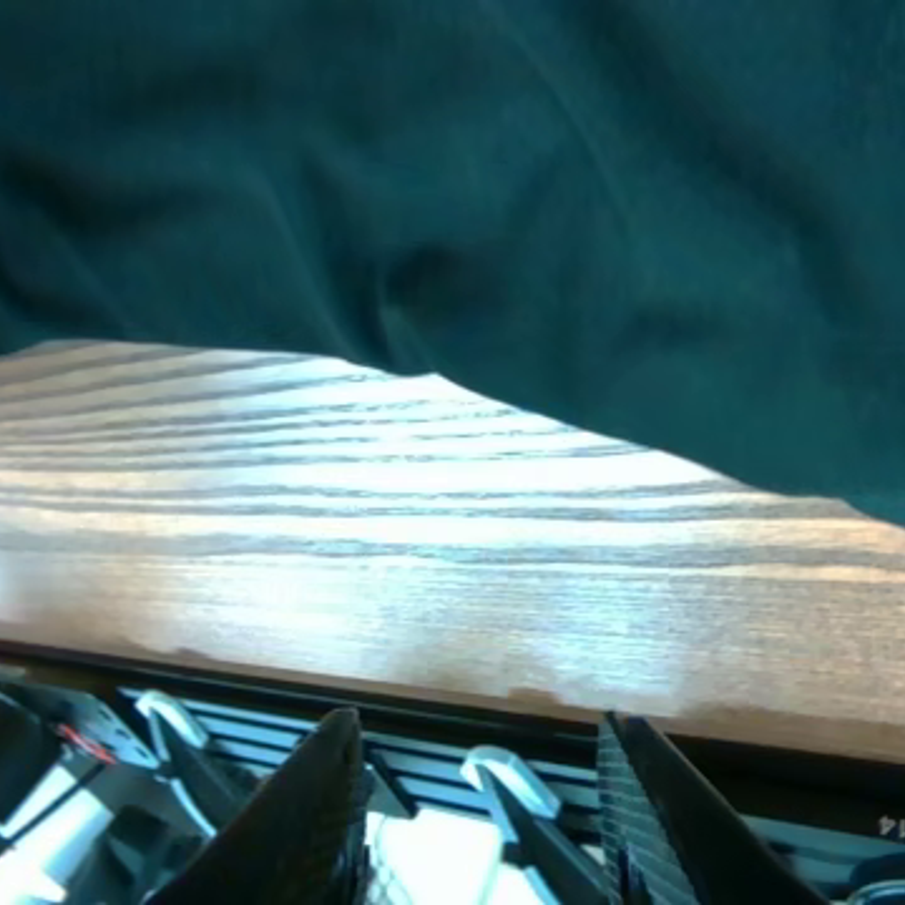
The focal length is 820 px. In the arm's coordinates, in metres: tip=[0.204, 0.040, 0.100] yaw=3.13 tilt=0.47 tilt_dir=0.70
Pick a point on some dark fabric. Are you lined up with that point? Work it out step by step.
Dark fabric: pixel (672, 214)
Going straight down, the gripper lands at: (686, 305)
Offset right in the picture ≈ -0.005 m
Offset up in the picture ≈ 0.020 m
Picture right, in the arm's axes = (cos(yaw), sin(yaw)) = (cos(3.13), sin(3.13)) = (-1.000, 0.012)
Picture up, in the arm's axes = (-sin(yaw), cos(yaw)) = (-0.012, -1.000)
Move = offset right · picture right + offset up · picture up = -0.005 · (-1.000, 0.012) + 0.020 · (-0.012, -1.000) = (0.005, -0.020) m
New position = tip + move = (0.204, 0.040) + (0.005, -0.020) = (0.209, 0.020) m
Distance to move = √(0.005² + (-0.020)²) = 0.021 m
Lined up (within 0.02 m)? 0.021 ≥ 0.02, so no
